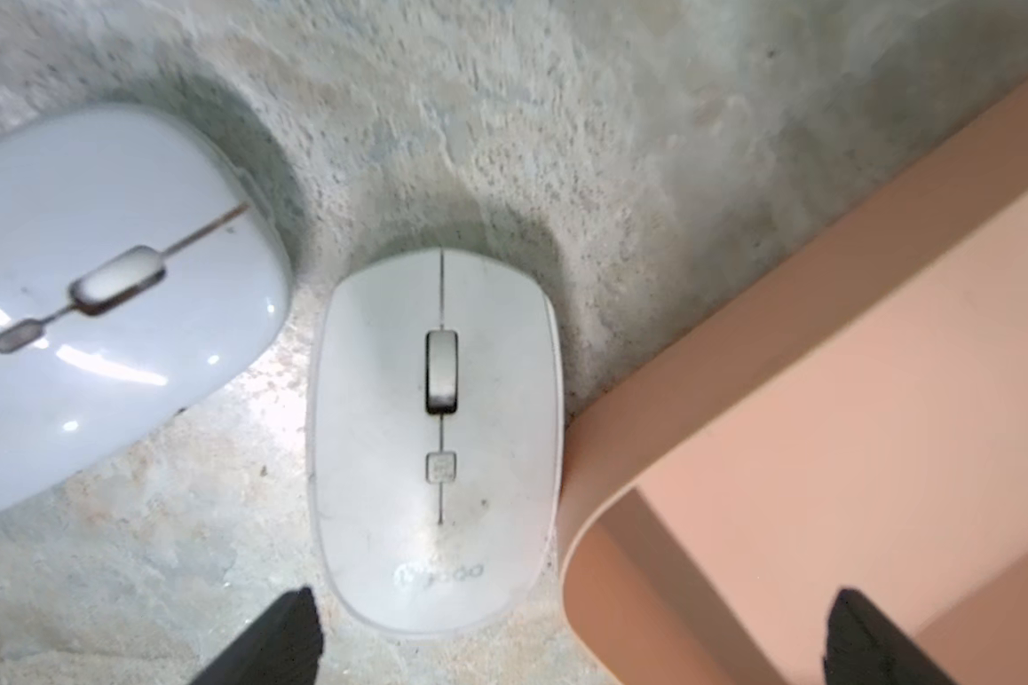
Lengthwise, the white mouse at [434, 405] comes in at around 8.9 centimetres.
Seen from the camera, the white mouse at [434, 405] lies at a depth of 14.0 centimetres.
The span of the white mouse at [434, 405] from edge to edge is 5.8 centimetres.
